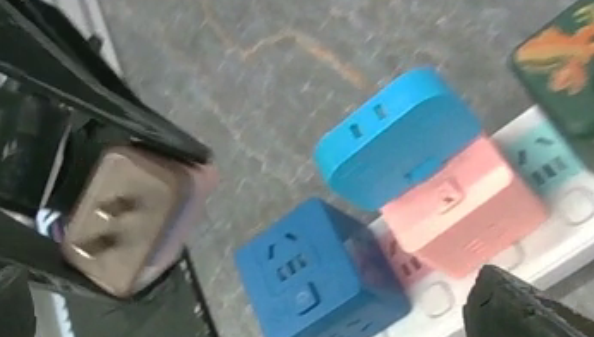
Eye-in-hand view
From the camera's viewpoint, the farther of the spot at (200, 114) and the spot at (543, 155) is the spot at (200, 114).
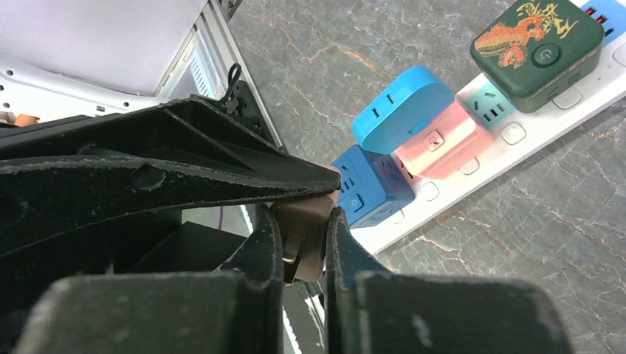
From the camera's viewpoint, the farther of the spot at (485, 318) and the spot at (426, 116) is the spot at (426, 116).
